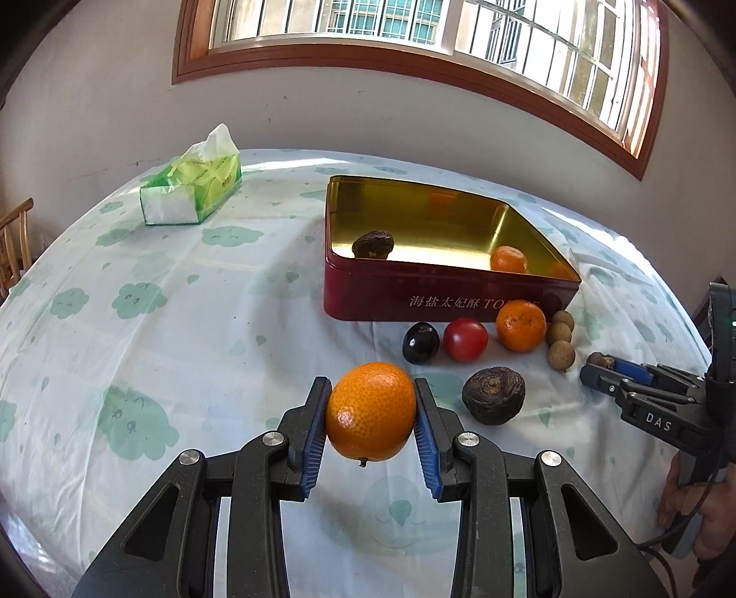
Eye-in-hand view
Pixel (435, 278) and pixel (587, 337): how much farther off is the second one in m?
Around 0.046 m.
How much is the distance from pixel (435, 278) to pixel (329, 244) in m?
Around 0.073 m.
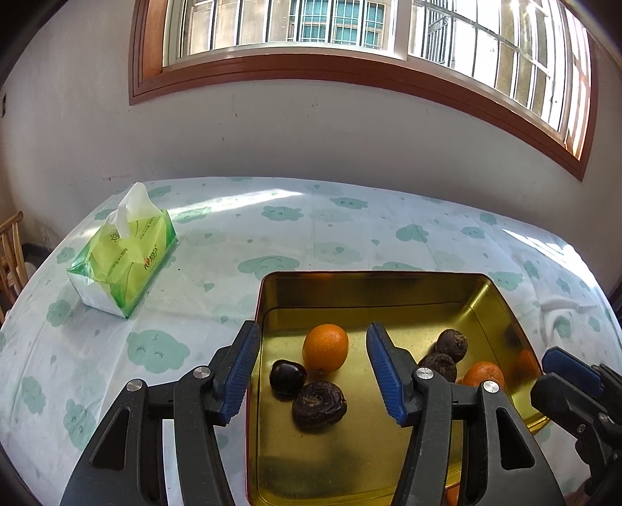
Pixel (400, 430) and pixel (183, 111): how much farther off is the second one in m?
Around 0.333 m.
How much is the distance from pixel (406, 391) to pixel (383, 141) in m?
Around 0.562 m.
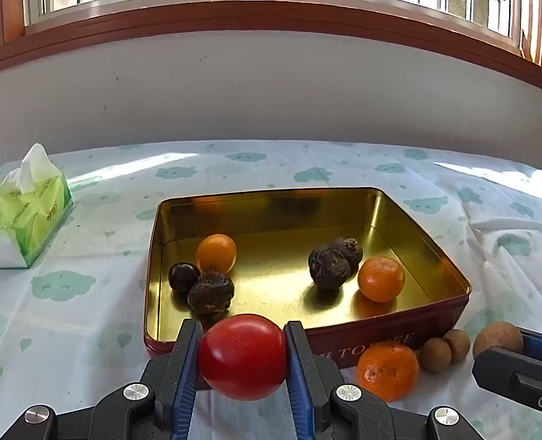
Pixel (212, 251) and pixel (98, 240): how much farther off is the second one in m?
Around 0.050 m.
How much is the distance from pixel (325, 340) to pixel (226, 330) in m?
Around 0.107 m.
